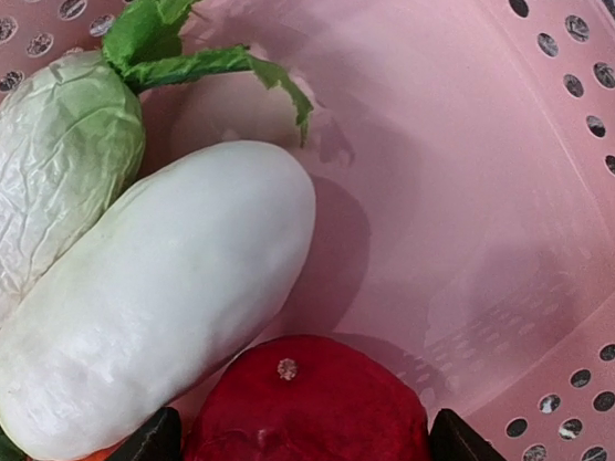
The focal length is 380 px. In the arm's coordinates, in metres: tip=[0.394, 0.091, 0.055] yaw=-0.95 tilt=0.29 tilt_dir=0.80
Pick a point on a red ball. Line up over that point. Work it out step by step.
Red ball: pixel (306, 421)
Spot straight below the gripper: (306, 431)
Error right in the picture ≈ 0.001 m
Error up in the picture ≈ 0.013 m
Picture right, in the arm's axes = (cos(yaw), sin(yaw)) = (cos(-0.95), sin(-0.95)) = (0.582, -0.813)
Picture up, in the arm's axes = (-sin(yaw), cos(yaw)) = (0.813, 0.582)
Move = error right × picture right + error up × picture up = 0.001 × (0.582, -0.813) + 0.013 × (0.813, 0.582) = (0.011, 0.007) m
New position = tip + move = (0.394, 0.091) + (0.011, 0.007) = (0.405, 0.098) m
Distance to move = √(0.011² + 0.007²) = 0.013 m
Already lined up (within 0.02 m)? 0.013 < 0.02, so yes
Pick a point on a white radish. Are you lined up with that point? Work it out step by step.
White radish: pixel (186, 269)
Spot straight below the gripper: (306, 431)
Error right in the picture ≈ -0.026 m
Error up in the picture ≈ 0.047 m
Picture right, in the arm's axes = (cos(yaw), sin(yaw)) = (cos(-0.95), sin(-0.95)) = (0.582, -0.813)
Picture up, in the arm's axes = (-sin(yaw), cos(yaw)) = (0.813, 0.582)
Move = error right × picture right + error up × picture up = -0.026 × (0.582, -0.813) + 0.047 × (0.813, 0.582) = (0.023, 0.048) m
New position = tip + move = (0.394, 0.091) + (0.023, 0.048) = (0.417, 0.139) m
Distance to move = √(0.023² + 0.048²) = 0.053 m
Lined up (within 0.02 m)? 0.053 ≥ 0.02, so no
